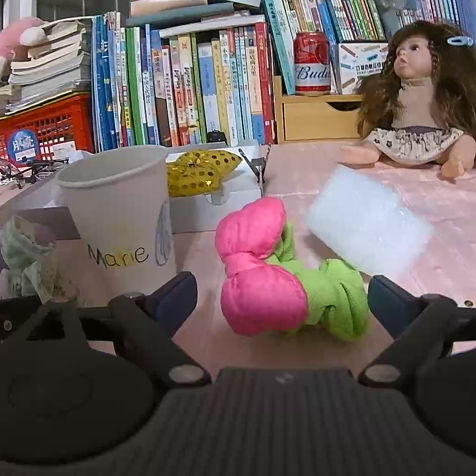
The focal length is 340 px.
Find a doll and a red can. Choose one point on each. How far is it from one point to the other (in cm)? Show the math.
Doll: at (428, 107), depth ≈ 43.0 cm
Red can: at (313, 72), depth ≈ 56.3 cm
Difference across the image ≈ 17.8 cm
Depth difference = 56.3 - 43.0 = 13.3 cm
Total distance = √(difference across the image² + depth difference²) = √(17.8² + 13.3²) = 22.2 cm
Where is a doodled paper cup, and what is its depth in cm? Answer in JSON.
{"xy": [115, 196], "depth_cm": 16.4}
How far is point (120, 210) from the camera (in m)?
0.17
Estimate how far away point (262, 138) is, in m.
0.65
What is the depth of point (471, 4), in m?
0.55
